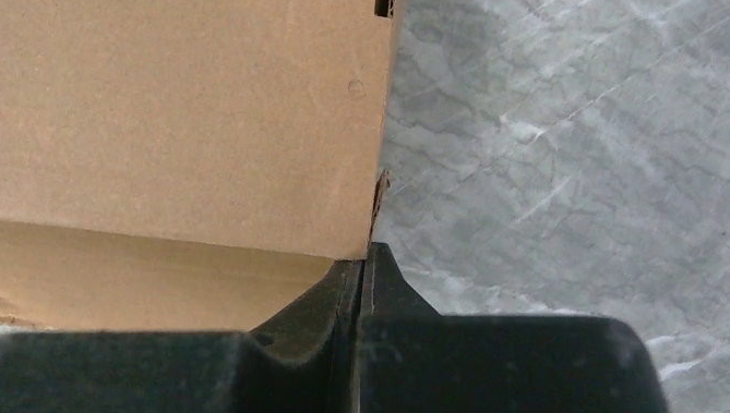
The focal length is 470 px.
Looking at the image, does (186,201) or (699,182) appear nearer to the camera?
(186,201)

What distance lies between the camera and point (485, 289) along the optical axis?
0.623 feet

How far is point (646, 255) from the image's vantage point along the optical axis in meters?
0.18

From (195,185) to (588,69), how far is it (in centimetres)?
13.9

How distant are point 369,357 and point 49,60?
120 mm

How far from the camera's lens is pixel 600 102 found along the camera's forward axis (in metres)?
0.17

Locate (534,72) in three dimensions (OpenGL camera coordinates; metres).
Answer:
(0.061, 0.049, -0.167)

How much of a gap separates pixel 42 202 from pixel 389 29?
98 mm

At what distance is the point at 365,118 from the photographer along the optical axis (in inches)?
4.48

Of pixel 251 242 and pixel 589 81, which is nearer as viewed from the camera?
pixel 251 242

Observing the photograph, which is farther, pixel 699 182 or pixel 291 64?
pixel 699 182

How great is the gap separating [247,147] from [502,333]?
9.5cm

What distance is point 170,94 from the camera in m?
0.12

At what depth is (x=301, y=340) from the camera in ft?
0.24

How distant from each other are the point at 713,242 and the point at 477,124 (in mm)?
106

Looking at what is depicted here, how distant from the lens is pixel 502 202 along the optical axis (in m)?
0.18

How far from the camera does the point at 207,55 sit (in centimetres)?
11.2

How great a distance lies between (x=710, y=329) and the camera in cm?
18.9

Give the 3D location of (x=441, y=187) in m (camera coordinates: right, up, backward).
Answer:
(0.029, 0.007, -0.180)

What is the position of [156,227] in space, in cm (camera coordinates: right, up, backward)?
(-5.3, -0.5, -12.4)
